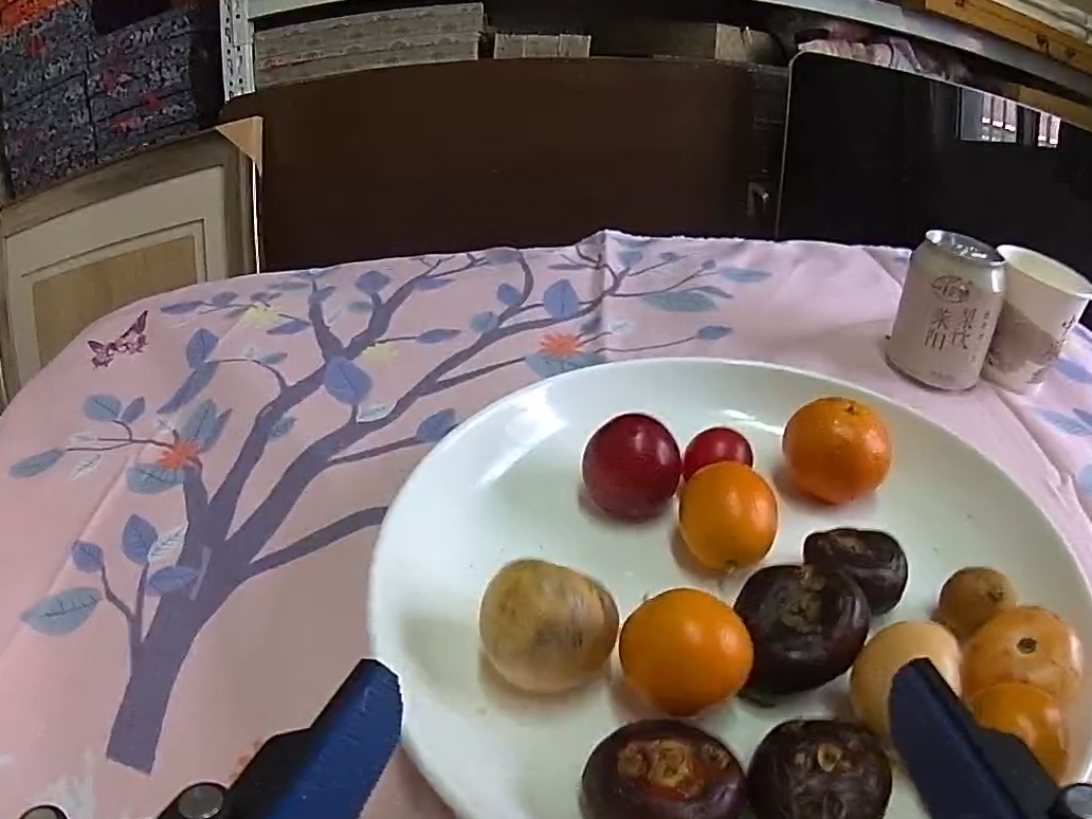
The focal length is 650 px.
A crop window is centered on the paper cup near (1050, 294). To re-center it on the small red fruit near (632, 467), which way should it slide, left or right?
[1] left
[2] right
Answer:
1
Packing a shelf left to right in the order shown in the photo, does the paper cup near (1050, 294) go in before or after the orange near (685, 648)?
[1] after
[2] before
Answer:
1
